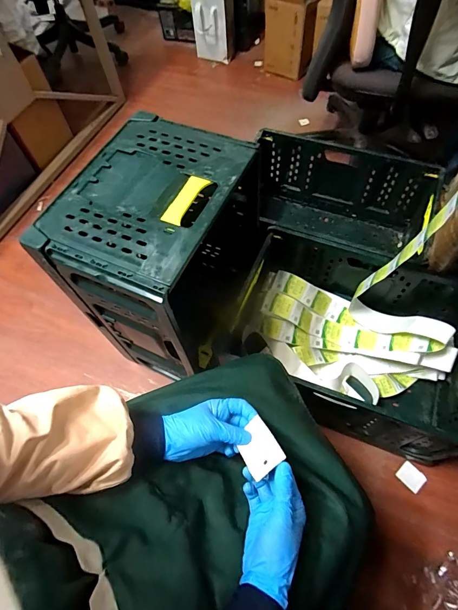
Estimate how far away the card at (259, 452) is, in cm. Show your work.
Opposite edges: (245, 427), (273, 469)
Real size ≈ 6.8 cm
Size in pixels = √((273 − 245)² + (469 − 427)²) = 50 px
Focal length ≈ 350 px
Depth = focal length × real size ÷ size in pixels = 350 × 6.8 ÷ 50 = 47.6 cm
